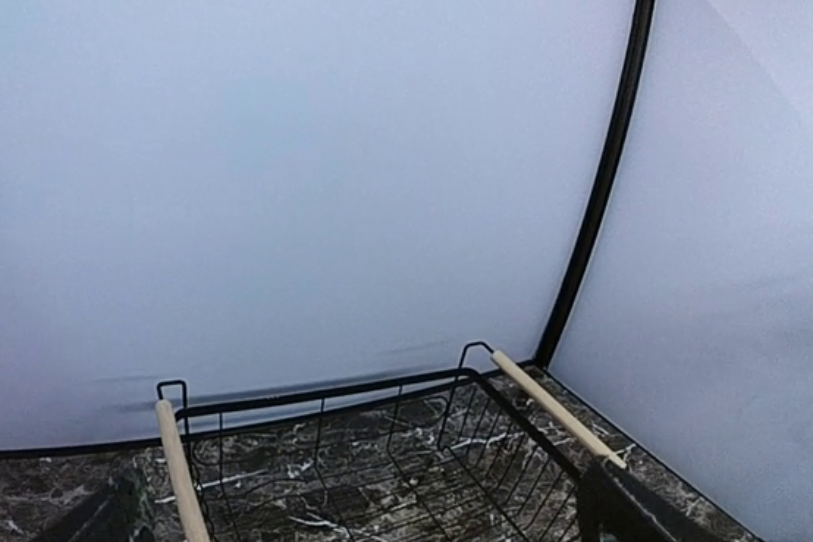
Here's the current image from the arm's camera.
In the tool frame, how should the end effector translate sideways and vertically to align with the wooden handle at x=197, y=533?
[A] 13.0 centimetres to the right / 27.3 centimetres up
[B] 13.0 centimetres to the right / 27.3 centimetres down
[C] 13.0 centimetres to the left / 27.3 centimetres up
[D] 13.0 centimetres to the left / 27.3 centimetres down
[D]
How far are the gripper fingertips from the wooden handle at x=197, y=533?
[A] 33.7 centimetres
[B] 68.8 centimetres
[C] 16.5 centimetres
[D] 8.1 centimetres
[A]
